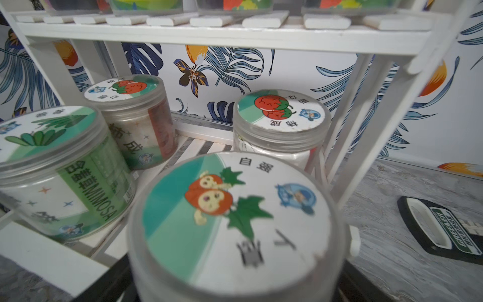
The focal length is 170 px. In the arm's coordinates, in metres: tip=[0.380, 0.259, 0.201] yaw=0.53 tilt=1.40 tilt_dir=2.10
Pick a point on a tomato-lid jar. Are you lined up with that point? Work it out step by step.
Tomato-lid jar: pixel (129, 99)
Spot straight below the gripper: (234, 244)
Offset right in the picture ≈ -0.104 m
Offset up in the picture ≈ 0.115 m
Picture right, in the arm's axes = (cos(yaw), sin(yaw)) = (cos(0.53), sin(0.53)) = (0.863, 0.506)
Picture up, in the arm's axes = (-sin(yaw), cos(yaw)) = (-0.506, 0.863)
Move = offset right * picture right + offset up * picture up = -0.104 * (0.863, 0.506) + 0.115 * (-0.506, 0.863) = (-0.148, 0.047) m
New position = tip + move = (0.380, 0.259) + (-0.148, 0.047) = (0.232, 0.306) m
Distance to move = sqrt((-0.148)^2 + 0.047^2) = 0.155 m
Lined up (within 0.02 m)? 0.155 >= 0.02, so no
